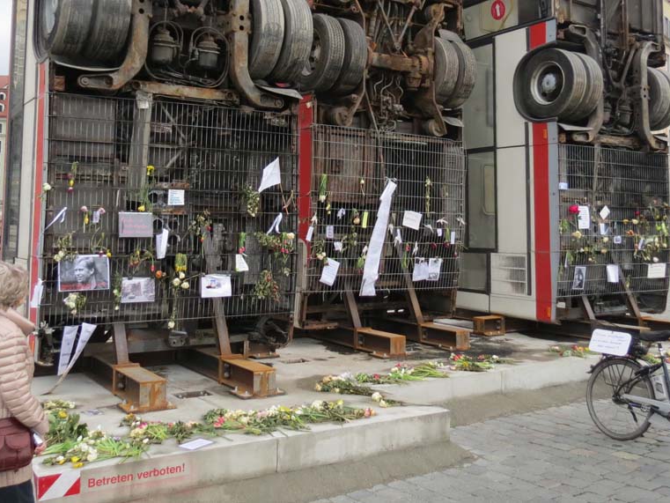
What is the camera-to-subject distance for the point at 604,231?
29.5 ft

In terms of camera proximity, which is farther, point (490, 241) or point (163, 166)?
point (490, 241)

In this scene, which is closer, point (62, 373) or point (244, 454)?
point (244, 454)

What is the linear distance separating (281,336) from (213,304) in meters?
0.87

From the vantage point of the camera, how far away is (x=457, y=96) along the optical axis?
8900 mm

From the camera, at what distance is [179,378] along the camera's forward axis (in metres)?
6.17

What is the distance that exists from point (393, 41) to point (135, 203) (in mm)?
4346

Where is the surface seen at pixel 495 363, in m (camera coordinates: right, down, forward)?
(1.74, 1.21, 7.07)

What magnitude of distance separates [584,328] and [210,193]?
5.61 meters

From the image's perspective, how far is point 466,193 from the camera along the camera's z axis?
987cm

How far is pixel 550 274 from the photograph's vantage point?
28.2 ft

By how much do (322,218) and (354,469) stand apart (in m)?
3.62

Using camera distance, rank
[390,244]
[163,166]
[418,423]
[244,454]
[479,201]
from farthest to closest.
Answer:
[479,201]
[390,244]
[163,166]
[418,423]
[244,454]

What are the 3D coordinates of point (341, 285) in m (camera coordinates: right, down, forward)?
(0.08, 0.42, 7.99)

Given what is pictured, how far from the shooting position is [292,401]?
5.41m

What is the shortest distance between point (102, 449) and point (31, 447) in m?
1.10

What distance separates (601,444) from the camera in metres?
5.33

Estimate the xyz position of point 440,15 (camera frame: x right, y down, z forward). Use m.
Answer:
(1.41, -3.15, 8.73)

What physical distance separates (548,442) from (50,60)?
5.24 metres

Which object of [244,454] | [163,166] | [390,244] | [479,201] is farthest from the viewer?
[479,201]

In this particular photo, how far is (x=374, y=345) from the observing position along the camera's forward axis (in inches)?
304

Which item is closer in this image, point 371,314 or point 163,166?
point 163,166

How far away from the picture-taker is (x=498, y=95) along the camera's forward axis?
9.45m
